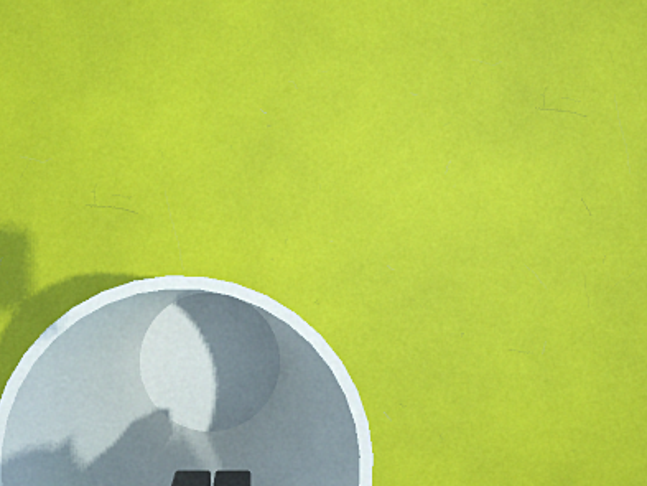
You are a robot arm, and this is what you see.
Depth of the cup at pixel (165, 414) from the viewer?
20.8 cm
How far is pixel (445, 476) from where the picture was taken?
23.0 cm
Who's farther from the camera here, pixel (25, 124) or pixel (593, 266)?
Pixel (593, 266)
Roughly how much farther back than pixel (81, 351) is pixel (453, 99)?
8.2 cm
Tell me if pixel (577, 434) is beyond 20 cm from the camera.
Yes
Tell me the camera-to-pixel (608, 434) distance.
24.0 cm
